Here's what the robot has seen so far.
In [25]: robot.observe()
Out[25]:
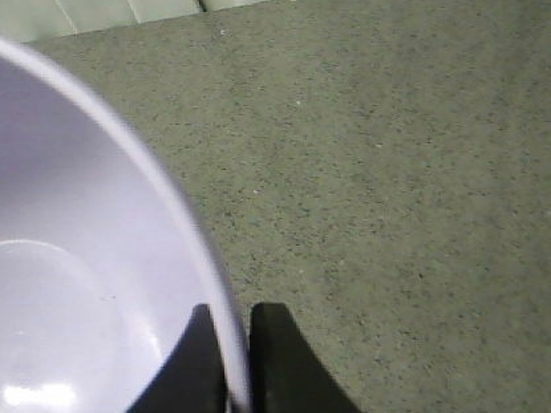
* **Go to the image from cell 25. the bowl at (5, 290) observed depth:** 0.162 m.
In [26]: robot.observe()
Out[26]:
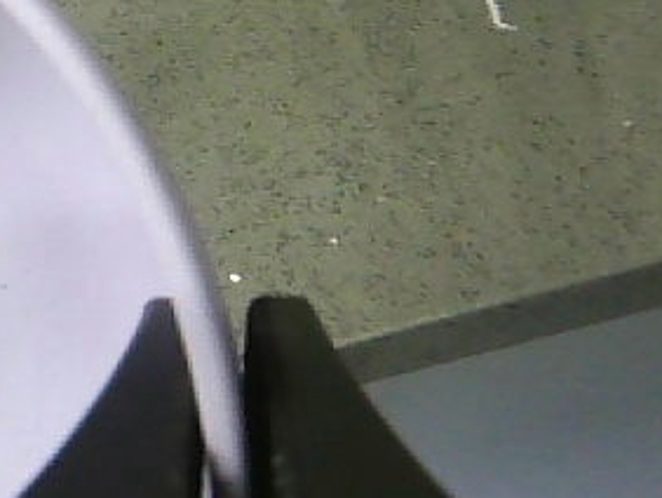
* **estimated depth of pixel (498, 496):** 0.700 m.
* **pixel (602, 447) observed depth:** 0.673 m.
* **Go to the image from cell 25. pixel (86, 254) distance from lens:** 0.159 m.
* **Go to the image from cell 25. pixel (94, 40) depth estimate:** 0.847 m.
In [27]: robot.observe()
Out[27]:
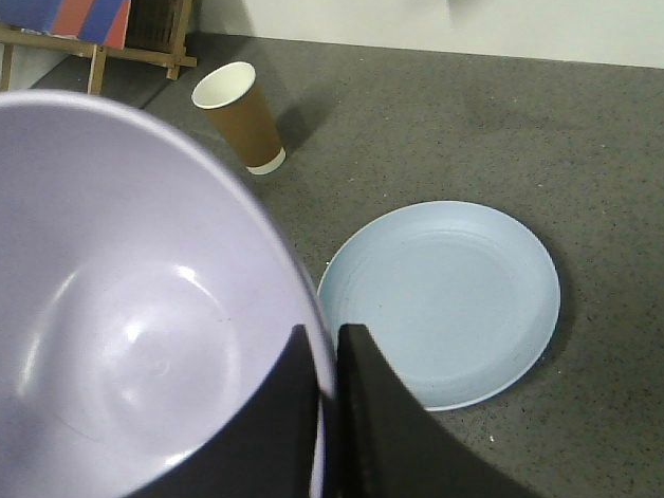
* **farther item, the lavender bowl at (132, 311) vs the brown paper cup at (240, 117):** The brown paper cup.
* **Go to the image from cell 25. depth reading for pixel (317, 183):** 0.582 m.
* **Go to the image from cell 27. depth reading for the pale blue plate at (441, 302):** 0.502 m.
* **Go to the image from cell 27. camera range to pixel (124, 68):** 1.116 m.
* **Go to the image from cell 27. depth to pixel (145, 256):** 0.161 m.
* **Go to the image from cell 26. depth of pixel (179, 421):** 0.092 m.
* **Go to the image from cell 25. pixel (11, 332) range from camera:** 0.161 m.
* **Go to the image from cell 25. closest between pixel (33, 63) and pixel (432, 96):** Pixel (33, 63).
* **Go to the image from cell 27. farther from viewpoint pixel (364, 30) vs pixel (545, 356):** Pixel (364, 30).
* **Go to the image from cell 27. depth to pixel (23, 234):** 0.153 m.
